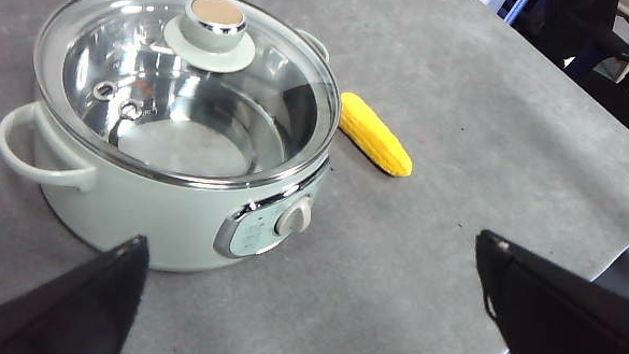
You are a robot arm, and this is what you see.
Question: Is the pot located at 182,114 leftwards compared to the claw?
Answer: yes

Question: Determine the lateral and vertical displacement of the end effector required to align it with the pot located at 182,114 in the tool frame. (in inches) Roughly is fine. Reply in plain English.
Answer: To center the pot located at 182,114 on the tool axis, the gripper moves 5 in left and 3 in down.

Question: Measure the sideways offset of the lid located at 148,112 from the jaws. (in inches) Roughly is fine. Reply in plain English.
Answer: For the fingers to line up with the lid located at 148,112, the hand should shift 7 in left.

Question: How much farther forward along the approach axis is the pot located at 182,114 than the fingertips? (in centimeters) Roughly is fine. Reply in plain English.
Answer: Along the gripper's pointing direction, the pot located at 182,114 lies ahead of the fingertips by 38 cm.

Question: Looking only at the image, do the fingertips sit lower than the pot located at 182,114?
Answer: Yes.

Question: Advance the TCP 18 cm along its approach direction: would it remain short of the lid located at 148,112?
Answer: yes

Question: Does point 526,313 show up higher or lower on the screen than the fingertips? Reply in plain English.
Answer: In the image, point 526,313 appears lower than the fingertips.

